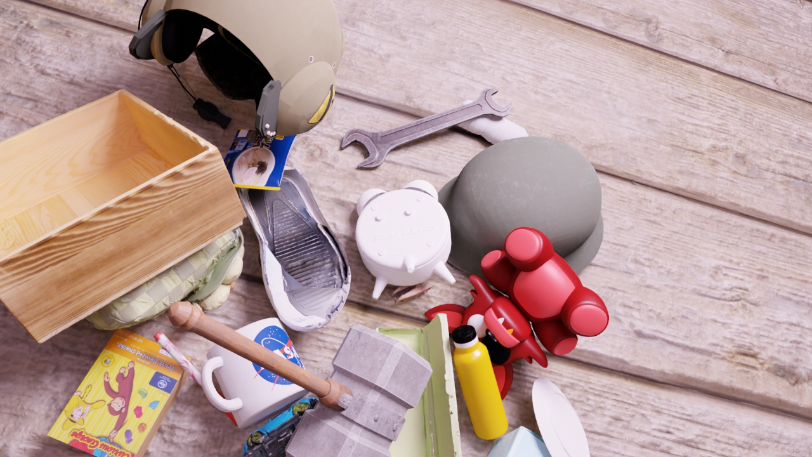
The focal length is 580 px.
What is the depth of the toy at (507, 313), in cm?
73.4
